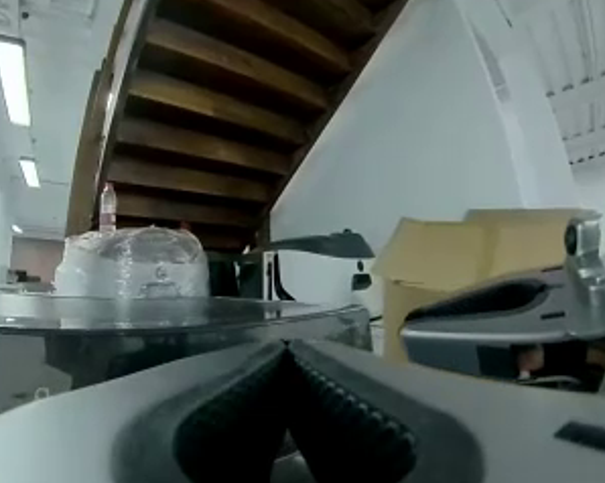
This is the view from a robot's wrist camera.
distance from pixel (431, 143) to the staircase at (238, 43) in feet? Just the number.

3.7

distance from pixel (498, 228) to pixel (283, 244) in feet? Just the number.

3.0

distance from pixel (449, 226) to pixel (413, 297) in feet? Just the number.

0.8

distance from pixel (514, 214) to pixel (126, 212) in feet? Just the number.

6.8

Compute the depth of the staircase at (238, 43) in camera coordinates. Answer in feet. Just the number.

4.4

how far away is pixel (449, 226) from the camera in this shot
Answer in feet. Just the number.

2.9

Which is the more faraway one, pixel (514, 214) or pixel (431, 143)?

pixel (431, 143)

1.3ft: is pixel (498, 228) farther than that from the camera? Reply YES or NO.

YES

